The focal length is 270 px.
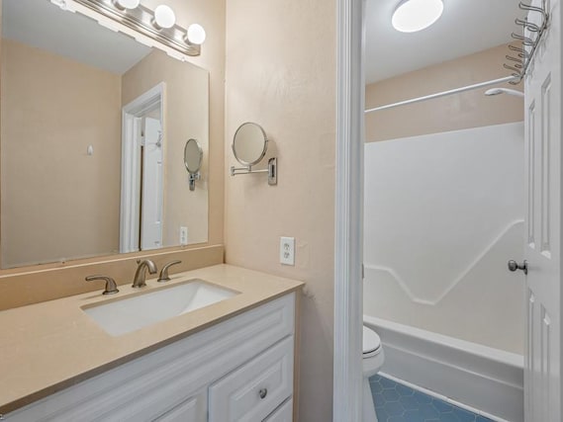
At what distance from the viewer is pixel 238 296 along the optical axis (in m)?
0.95

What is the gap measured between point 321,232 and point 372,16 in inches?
61.8

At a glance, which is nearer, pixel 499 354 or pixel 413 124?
pixel 499 354

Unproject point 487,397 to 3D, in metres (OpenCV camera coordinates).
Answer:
(1.15, 1.04, 1.52)

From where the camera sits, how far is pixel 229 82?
1.47m

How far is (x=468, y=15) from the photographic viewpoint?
5.79ft

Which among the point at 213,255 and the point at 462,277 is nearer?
the point at 213,255

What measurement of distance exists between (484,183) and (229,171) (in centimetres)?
185

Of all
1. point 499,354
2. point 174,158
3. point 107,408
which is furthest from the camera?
point 499,354

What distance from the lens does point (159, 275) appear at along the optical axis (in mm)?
1170

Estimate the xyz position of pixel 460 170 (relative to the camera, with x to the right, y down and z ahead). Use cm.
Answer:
(138, -31, 210)

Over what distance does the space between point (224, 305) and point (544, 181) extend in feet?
3.79

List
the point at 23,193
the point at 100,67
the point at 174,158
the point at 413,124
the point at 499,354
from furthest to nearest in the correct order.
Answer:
the point at 413,124 > the point at 499,354 > the point at 174,158 > the point at 100,67 > the point at 23,193

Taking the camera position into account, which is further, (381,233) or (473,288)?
(381,233)

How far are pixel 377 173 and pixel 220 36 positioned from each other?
1684 mm

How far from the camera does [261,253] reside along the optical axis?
1.32 metres

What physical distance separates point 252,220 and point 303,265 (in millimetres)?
346

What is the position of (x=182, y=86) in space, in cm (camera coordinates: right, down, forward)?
(-48, -61, 134)

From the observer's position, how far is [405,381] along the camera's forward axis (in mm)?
1807

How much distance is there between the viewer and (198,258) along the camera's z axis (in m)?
1.36

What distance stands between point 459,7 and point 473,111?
771 mm

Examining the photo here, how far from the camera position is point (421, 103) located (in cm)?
240

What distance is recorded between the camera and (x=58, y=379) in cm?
51
